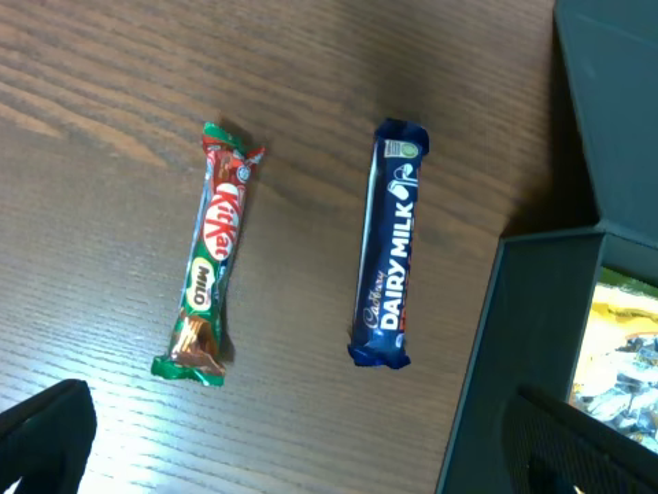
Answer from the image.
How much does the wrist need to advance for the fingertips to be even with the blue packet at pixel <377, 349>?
The blue packet at pixel <377, 349> is 133 millimetres ahead.
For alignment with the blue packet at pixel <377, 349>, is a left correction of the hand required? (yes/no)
No
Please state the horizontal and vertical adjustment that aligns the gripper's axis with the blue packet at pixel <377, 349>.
The in-plane displacement from the gripper axis to the blue packet at pixel <377, 349> amounts to 48 millimetres right and 92 millimetres down.
